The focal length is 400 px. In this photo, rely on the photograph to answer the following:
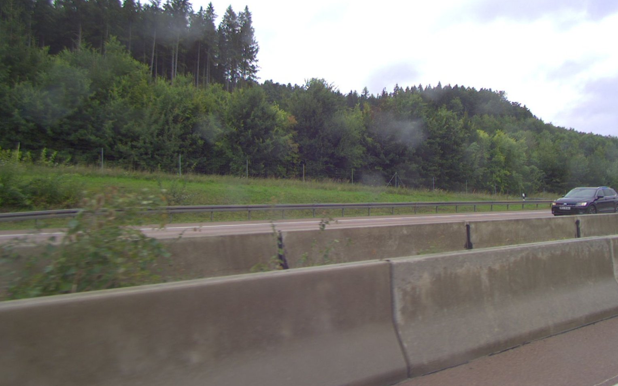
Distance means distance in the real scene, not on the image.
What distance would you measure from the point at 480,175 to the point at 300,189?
30.8 m

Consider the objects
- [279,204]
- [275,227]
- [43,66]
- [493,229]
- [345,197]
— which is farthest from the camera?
[43,66]

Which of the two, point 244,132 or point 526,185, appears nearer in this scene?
point 244,132

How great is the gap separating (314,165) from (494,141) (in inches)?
1172

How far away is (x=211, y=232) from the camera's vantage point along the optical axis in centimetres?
1258

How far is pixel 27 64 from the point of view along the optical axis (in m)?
33.6

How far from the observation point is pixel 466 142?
52.1m

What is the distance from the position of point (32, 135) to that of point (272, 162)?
18403mm

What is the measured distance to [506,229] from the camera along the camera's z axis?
24.2 feet

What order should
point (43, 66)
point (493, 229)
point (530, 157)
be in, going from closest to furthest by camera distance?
point (493, 229) → point (43, 66) → point (530, 157)

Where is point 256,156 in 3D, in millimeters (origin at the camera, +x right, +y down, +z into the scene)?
(-4774, -3249, 36866)

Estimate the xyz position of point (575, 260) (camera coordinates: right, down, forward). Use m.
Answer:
(3.09, 0.75, 4.51)

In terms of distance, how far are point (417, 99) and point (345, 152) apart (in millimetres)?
11755

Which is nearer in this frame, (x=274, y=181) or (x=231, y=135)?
(x=274, y=181)

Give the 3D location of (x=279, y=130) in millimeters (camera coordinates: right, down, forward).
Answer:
(-2764, -5747, 37609)

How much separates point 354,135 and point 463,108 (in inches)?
906

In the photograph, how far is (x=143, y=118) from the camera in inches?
1230

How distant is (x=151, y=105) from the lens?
33205mm

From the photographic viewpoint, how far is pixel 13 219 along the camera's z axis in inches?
776

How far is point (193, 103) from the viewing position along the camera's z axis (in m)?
34.9

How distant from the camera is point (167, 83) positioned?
112 ft

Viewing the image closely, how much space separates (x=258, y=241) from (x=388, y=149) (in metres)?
39.2

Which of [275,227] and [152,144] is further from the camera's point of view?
[152,144]
